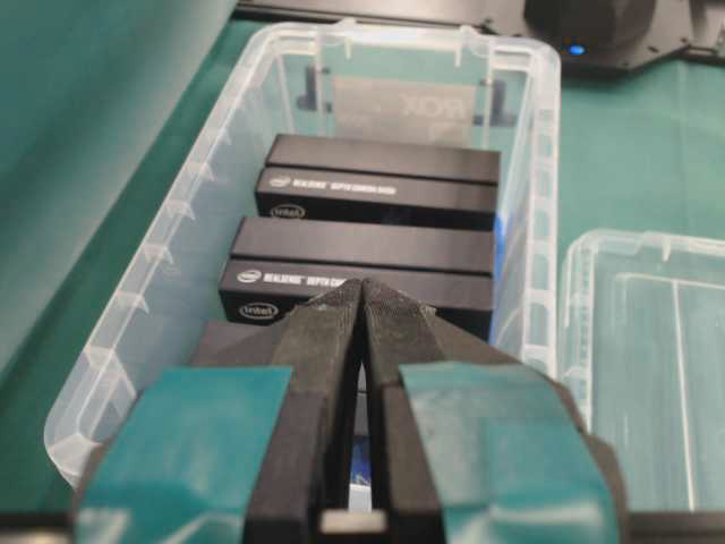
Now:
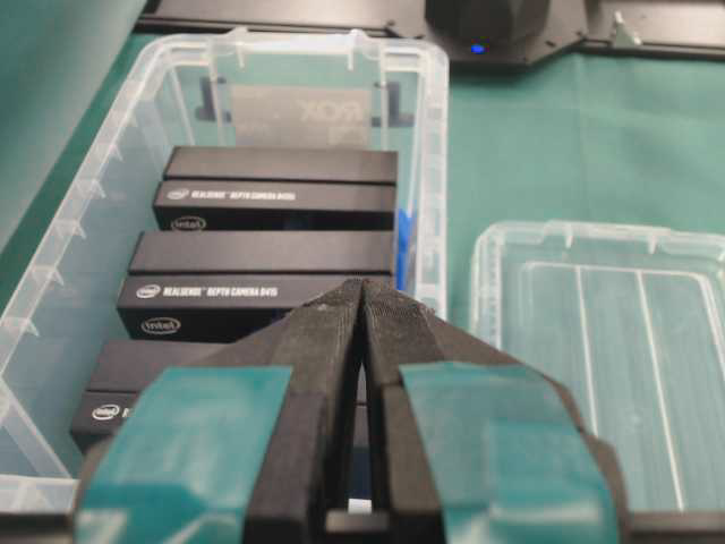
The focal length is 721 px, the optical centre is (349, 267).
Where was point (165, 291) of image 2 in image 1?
[266, 277]
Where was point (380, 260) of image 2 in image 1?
[479, 260]
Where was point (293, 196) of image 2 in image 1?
[394, 191]
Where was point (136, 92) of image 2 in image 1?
[246, 78]
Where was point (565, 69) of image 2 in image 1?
[668, 77]
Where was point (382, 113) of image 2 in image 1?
[485, 112]
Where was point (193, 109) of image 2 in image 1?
[294, 98]
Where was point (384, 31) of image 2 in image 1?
[481, 28]
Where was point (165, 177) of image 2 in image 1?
[268, 164]
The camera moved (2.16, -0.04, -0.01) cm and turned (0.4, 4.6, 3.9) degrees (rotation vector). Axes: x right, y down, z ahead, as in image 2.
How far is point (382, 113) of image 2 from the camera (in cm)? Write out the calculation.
Match in image 1: (485, 112)
Lens distortion: small
With the camera's turn undone = (485, 112) rotated by (-0.4, -4.6, -3.9) degrees = (415, 112)
Disparity in x = 415 - 382 = 33 px
Pixels from centre = 415 - 349 = 66 px
Depth = (focal length * move right - pixels from centre * move ahead) / disparity = (721 * 2.16 - 66 * (-0.01)) / 33 = (1557.36 - (-0.66)) / 33 = 1558.02 / 33 = 47.2 cm
